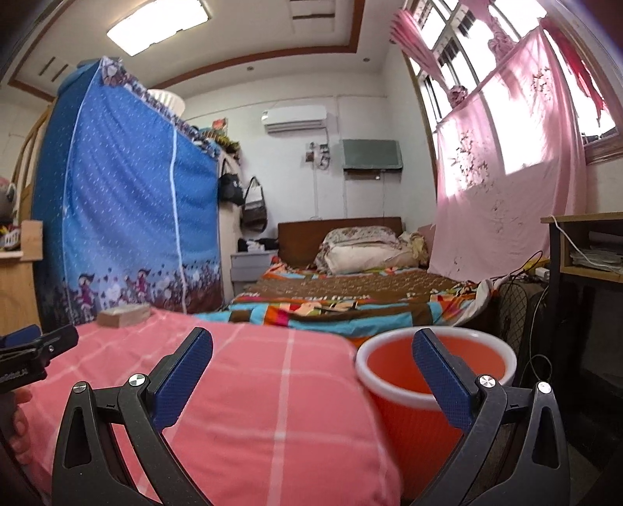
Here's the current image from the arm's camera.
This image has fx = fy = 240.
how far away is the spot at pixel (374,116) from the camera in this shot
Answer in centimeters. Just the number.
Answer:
262.9
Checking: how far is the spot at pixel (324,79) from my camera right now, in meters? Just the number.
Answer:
2.639
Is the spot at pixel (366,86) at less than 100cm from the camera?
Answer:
No
